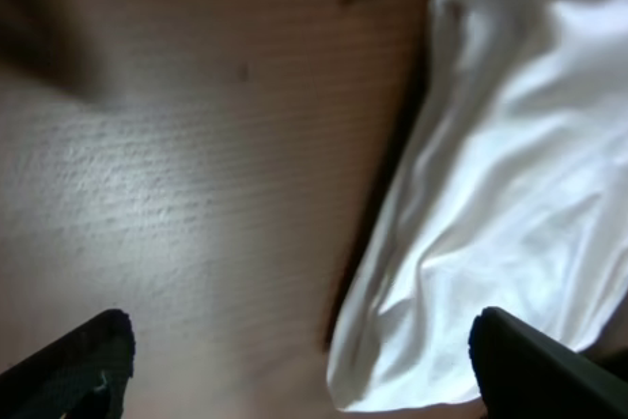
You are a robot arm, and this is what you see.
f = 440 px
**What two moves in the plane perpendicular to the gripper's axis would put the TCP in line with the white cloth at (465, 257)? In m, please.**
It's 0.064 metres to the right and 0.032 metres down.

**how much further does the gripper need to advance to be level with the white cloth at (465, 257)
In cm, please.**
Estimated 6.9 centimetres.

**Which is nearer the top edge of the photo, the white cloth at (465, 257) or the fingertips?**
The white cloth at (465, 257) is nearer the top of the photo than the fingertips.

